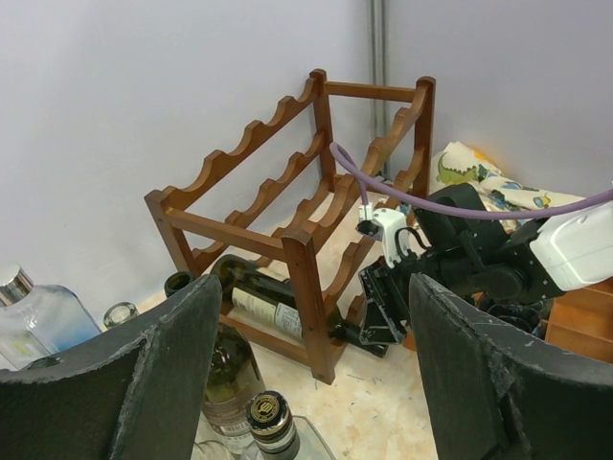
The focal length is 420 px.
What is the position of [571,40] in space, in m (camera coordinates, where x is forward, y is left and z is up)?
(0.594, -0.389, 0.278)

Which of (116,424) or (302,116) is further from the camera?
(302,116)

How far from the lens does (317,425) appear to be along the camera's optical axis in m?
0.53

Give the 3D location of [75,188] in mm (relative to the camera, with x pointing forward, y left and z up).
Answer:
(611, 340, 61)

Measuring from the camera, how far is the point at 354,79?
0.86 m

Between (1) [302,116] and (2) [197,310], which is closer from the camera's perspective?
(2) [197,310]

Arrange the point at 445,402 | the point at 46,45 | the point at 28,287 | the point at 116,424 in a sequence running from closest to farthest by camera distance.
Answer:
the point at 116,424
the point at 445,402
the point at 28,287
the point at 46,45

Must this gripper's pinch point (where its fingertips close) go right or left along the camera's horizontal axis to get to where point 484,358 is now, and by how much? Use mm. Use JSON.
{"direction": "right", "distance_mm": 33}

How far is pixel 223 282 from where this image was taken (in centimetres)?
66.2

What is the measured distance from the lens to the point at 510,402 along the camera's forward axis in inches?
2.77

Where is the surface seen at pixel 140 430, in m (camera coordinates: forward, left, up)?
(0.082, 0.033, -0.040)

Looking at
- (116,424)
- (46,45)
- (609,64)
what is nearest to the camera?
(116,424)

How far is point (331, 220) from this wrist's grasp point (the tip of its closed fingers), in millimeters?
320

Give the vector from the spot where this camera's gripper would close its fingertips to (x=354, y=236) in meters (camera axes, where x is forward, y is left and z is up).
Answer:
(0.657, -0.092, 0.007)

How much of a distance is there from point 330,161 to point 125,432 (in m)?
0.82

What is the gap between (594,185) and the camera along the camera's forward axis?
0.66 meters

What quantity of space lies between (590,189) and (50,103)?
820 millimetres

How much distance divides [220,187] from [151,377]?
2.288ft

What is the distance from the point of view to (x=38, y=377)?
0.06 metres

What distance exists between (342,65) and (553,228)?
597 mm

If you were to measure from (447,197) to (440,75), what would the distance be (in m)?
0.45

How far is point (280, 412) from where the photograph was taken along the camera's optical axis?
26.3 centimetres

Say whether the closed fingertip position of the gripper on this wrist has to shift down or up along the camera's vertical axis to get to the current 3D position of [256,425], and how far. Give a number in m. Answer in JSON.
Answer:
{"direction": "down", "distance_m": 0.104}

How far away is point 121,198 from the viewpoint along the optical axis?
663 mm

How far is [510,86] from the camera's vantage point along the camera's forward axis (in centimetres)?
69.0

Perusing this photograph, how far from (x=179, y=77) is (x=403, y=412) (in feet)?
1.90

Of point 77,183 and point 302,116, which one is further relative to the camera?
point 302,116
